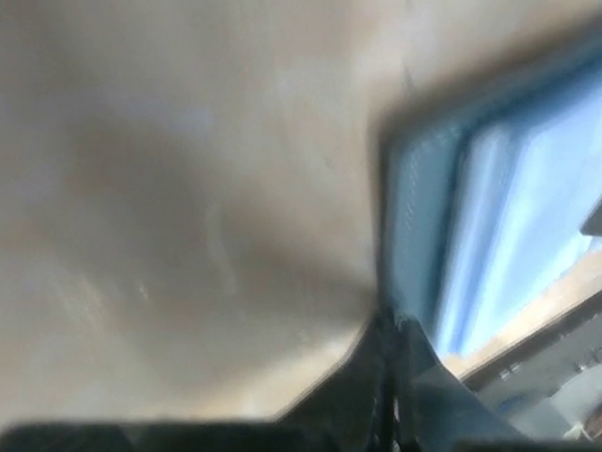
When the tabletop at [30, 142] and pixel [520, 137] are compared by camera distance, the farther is pixel [520, 137].
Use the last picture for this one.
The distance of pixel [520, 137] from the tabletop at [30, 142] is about 8 cm.
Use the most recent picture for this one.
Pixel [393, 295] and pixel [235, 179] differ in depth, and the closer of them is pixel [235, 179].
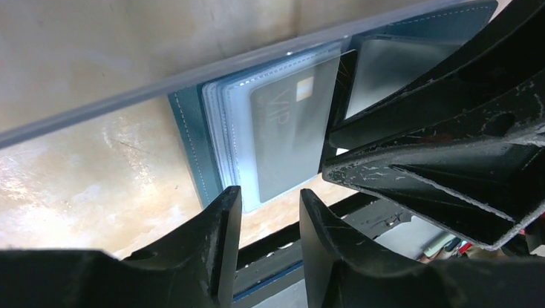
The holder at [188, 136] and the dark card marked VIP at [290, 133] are 5 cm apart.
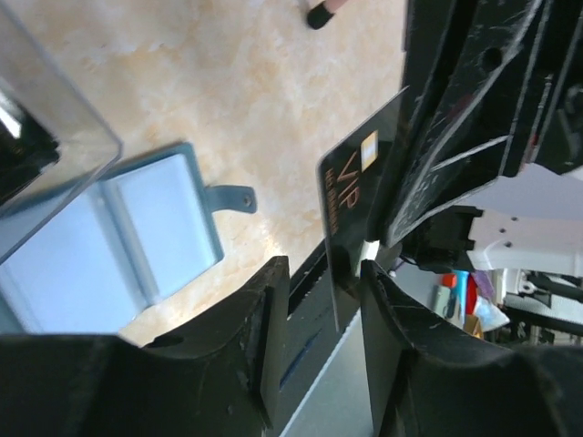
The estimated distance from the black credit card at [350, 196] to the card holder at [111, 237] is 20 cm.
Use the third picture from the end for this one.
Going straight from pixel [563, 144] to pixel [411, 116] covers 4 cm.
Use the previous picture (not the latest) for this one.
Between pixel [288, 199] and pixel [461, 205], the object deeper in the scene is pixel [288, 199].
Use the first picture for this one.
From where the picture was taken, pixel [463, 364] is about 24 cm away.
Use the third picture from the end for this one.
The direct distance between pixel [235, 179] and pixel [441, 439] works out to 5 cm.
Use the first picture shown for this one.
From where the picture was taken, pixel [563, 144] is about 11 cm away.
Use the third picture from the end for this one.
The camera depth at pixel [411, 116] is 10 cm.
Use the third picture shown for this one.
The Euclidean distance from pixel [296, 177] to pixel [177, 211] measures 15 cm.
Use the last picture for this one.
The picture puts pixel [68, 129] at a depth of 24 cm.
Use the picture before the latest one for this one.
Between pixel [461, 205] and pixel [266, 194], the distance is 10 cm.
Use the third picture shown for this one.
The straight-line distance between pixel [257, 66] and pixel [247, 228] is 15 cm.
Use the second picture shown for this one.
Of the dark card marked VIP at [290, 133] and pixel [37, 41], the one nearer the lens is pixel [37, 41].
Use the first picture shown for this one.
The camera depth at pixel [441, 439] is 7 cm.
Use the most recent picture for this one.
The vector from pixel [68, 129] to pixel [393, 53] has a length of 47 cm.
